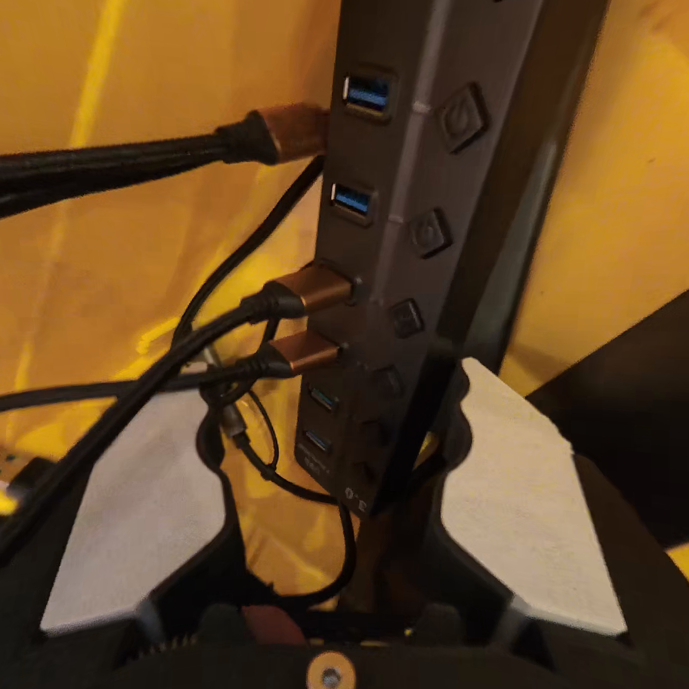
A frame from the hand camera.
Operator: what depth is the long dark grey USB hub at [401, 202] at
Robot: Depth: 9.9 cm.
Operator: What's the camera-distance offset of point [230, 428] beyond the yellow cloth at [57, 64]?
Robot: About 9.5 cm.
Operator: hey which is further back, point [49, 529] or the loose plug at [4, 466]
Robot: It would be the loose plug at [4, 466].
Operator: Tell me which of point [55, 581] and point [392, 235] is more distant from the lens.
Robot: I think point [392, 235].
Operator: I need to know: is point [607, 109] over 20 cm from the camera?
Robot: No
